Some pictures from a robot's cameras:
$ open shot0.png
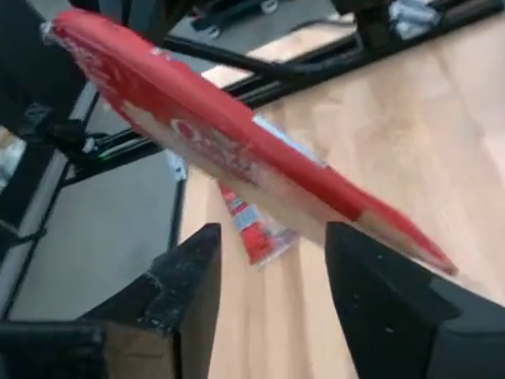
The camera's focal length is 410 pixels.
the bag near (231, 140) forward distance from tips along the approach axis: 0.028 m
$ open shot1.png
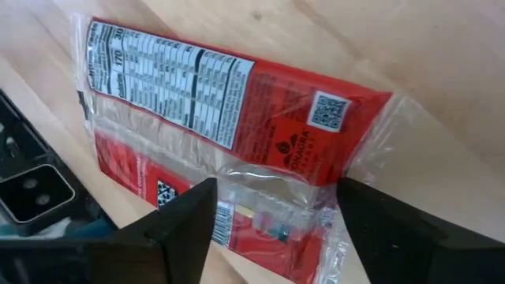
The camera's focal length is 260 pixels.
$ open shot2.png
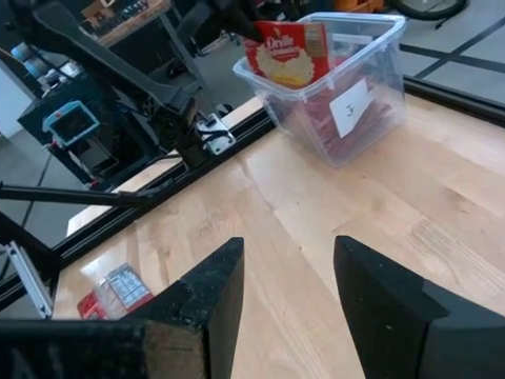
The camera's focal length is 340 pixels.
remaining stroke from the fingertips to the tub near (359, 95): 0.374 m
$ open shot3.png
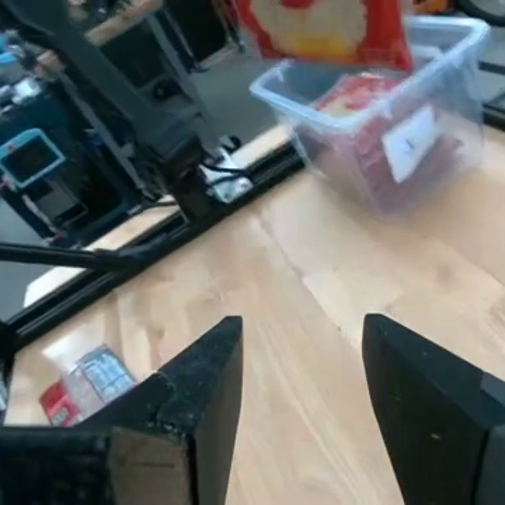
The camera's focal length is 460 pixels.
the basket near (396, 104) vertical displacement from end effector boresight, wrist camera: Up by 0.039 m
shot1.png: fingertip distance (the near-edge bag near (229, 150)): 0.026 m
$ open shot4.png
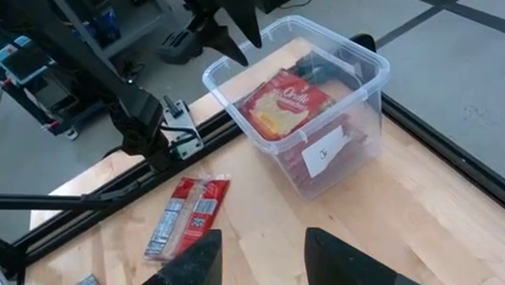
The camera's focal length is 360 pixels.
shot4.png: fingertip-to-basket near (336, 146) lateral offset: Right by 0.131 m
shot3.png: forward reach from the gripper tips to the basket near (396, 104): 0.347 m
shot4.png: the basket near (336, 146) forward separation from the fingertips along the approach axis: 0.355 m
